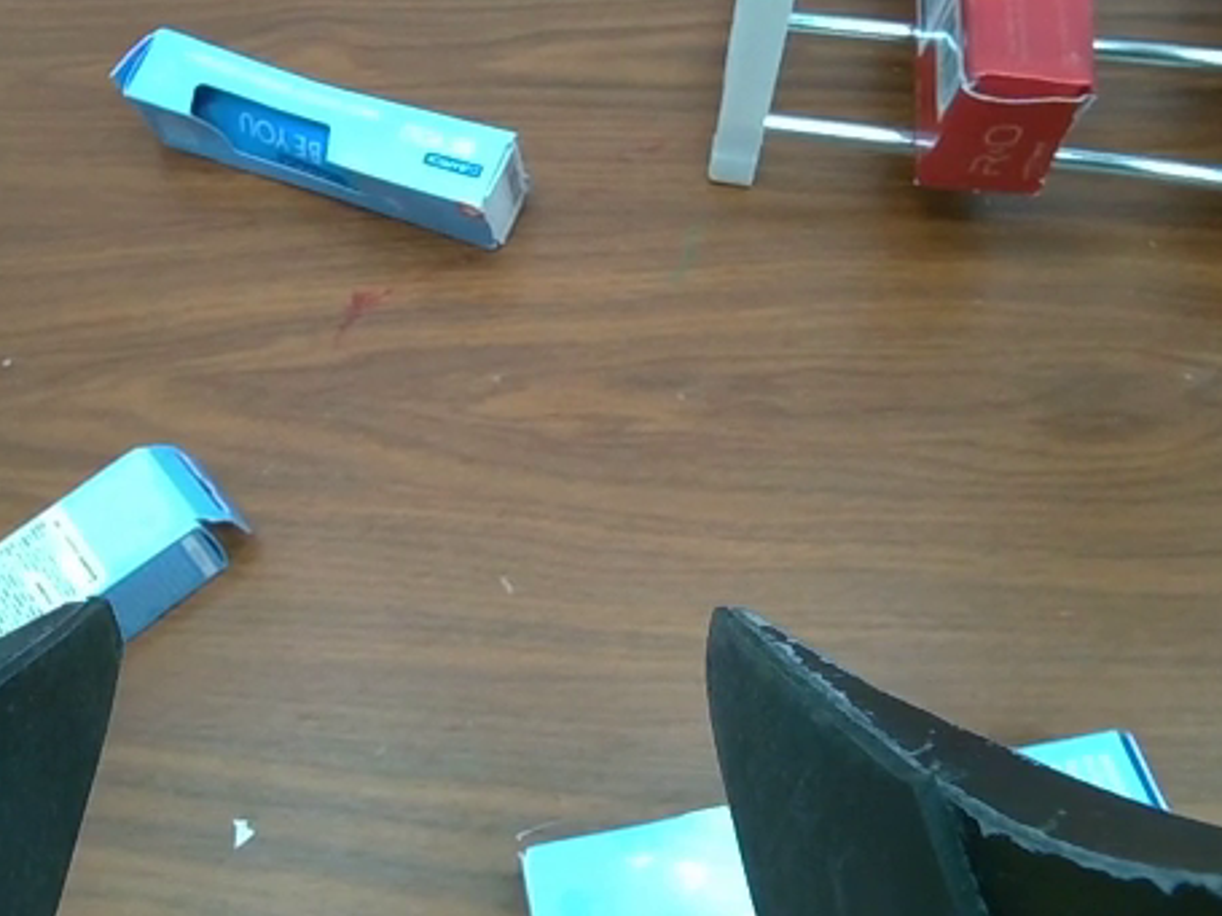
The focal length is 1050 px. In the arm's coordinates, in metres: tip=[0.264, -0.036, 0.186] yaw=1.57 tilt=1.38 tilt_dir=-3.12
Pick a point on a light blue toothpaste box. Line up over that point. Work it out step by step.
Light blue toothpaste box: pixel (130, 541)
Where the gripper would land: (491, 860)
Gap right in the image ≈ -0.106 m
Gap up in the image ≈ 0.088 m
Image right, in the arm's axes = (cos(yaw), sin(yaw)) = (cos(1.57), sin(1.57)) = (0.001, 1.000)
Image up, in the arm's axes = (-sin(yaw), cos(yaw)) = (-1.000, 0.001)
Move = gap right · image right + gap up · image up = -0.106 · (0.001, 1.000) + 0.088 · (-1.000, 0.001) = (-0.088, -0.106) m
Target = tip + move = (0.264, -0.036) + (-0.088, -0.106) = (0.176, -0.142) m
Length of the move = √((-0.088)² + (-0.106)²) = 0.138 m
Lined up before moving (within 0.02 m)? 0.138 ≥ 0.02, so no
